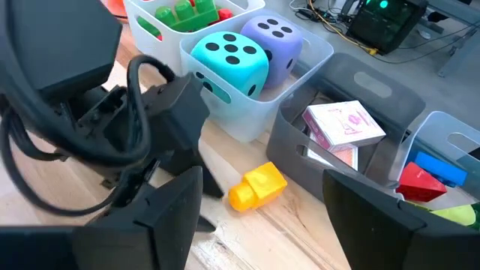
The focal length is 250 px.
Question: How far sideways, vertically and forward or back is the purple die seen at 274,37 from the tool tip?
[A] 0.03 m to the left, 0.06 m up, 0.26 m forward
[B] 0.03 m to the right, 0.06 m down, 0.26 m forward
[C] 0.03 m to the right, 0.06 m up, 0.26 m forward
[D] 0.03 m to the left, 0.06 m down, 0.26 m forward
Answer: C

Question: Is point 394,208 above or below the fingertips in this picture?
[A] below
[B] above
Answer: A

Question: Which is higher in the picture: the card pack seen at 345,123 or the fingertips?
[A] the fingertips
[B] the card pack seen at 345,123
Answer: B

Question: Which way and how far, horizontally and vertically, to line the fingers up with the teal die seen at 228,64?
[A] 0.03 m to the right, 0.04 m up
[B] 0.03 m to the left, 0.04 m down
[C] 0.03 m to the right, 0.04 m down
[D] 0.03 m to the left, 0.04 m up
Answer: D

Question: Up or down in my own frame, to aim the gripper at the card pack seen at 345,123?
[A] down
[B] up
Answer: A

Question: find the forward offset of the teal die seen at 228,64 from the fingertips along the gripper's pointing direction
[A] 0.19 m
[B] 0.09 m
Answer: A

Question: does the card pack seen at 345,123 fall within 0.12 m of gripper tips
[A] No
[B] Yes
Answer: A

